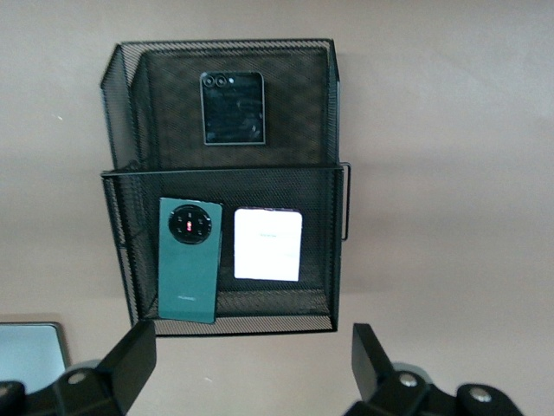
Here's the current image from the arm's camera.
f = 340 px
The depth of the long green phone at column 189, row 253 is 38.2 cm.
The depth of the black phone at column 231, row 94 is 38.4 cm.
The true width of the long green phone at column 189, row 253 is 7.0 cm.
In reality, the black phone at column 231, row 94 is 7.1 cm wide.
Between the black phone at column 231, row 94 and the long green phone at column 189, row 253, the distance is 18.8 cm.
